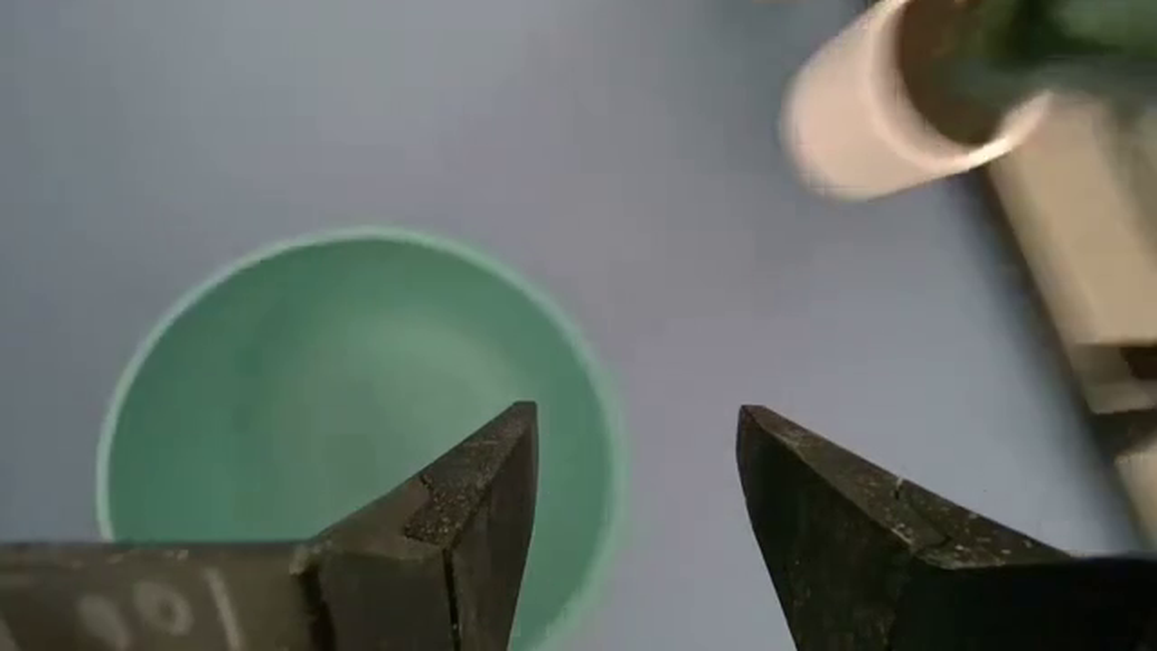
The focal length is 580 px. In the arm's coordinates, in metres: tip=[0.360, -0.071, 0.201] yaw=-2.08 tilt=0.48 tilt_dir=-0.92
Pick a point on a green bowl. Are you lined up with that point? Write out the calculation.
Green bowl: at (319, 371)
Going straight down, the gripper lands at: (526, 393)
Error right in the image ≈ -0.087 m
Error up in the image ≈ 0.011 m
Image right, in the arm's axes = (cos(yaw), sin(yaw)) = (cos(-2.08), sin(-2.08)) = (-0.487, -0.873)
Image up, in the arm's axes = (-sin(yaw), cos(yaw)) = (0.873, -0.487)
Move = error right * image right + error up * image up = -0.087 * (-0.487, -0.873) + 0.011 * (0.873, -0.487) = (0.052, 0.071) m
Target = tip + move = (0.360, -0.071) + (0.052, 0.071) = (0.412, 0.000) m
Distance to move = sqrt(0.052^2 + 0.071^2) = 0.088 m
Lined up (within 0.02 m)? 0.088 >= 0.02, so no
